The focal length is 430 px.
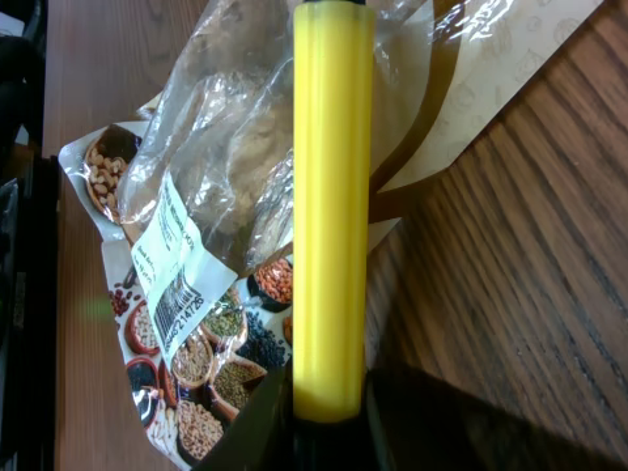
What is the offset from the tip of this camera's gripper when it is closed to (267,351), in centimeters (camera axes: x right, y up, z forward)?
(-1.6, 0.6, 1.1)

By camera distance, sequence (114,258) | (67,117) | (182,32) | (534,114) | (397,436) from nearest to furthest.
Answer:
1. (397,436)
2. (534,114)
3. (114,258)
4. (182,32)
5. (67,117)

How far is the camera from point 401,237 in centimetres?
10.6

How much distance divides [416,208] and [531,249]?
0.097 ft

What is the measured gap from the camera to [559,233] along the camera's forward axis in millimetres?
79

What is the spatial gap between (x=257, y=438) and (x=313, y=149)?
0.158 ft

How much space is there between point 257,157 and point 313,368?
58mm

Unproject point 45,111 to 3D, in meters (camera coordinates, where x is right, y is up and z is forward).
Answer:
(-0.299, 0.138, 0.483)

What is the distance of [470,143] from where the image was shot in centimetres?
9.6

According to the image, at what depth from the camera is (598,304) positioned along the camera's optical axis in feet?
0.238

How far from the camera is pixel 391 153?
10.1cm

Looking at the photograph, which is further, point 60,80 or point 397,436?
point 60,80

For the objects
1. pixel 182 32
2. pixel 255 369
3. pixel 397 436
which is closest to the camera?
pixel 397 436

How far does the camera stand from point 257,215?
0.110m

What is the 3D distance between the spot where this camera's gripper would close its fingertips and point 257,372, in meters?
0.022

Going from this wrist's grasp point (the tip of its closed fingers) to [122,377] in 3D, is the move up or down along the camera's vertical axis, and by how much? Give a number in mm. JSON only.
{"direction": "down", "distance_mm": 35}

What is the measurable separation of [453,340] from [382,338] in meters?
0.019

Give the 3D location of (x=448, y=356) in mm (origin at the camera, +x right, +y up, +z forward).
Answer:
(29, -26, 91)

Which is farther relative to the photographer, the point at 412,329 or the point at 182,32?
the point at 182,32

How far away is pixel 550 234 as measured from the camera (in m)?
0.080

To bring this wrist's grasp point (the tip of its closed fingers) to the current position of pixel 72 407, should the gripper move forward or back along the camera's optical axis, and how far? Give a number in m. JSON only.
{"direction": "forward", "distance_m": 0.161}

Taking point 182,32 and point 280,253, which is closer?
point 280,253

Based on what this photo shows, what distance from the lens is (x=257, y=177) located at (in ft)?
0.366

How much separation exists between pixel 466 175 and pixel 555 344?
0.040m

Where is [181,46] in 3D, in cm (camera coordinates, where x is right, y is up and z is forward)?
(-7.2, 10.2, 23.2)

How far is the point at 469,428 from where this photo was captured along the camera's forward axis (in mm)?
86
